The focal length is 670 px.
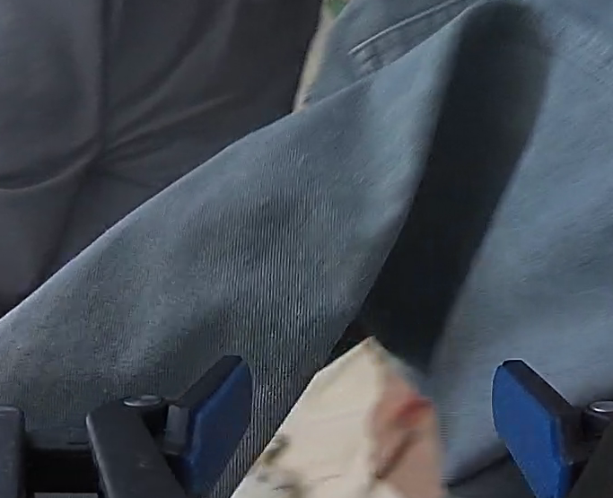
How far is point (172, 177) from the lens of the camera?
2.240 feet

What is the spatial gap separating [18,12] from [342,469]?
0.539m

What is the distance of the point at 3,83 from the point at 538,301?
1.974ft

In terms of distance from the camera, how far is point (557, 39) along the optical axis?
24.2cm

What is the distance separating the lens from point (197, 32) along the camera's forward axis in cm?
64.6

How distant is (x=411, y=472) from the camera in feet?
1.310

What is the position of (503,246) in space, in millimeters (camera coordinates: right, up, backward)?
(68, 1, -228)

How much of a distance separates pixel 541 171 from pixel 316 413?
35.1 centimetres

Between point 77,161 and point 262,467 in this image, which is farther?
point 77,161

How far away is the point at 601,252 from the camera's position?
202 millimetres

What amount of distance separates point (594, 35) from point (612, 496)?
21.0 centimetres

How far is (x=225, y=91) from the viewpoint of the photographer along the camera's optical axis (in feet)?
2.162

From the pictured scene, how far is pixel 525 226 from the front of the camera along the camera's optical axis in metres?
0.224

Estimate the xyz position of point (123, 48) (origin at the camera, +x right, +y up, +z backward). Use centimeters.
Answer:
(-18.8, 19.9, -64.1)

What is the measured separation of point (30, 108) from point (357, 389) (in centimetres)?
43.4

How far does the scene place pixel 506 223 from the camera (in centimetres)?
23.1

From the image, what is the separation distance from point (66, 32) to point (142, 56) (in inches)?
3.34

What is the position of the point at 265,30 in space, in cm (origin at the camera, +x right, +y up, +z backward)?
(-4.4, 21.8, -65.1)

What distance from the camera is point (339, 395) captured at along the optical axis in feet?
1.651
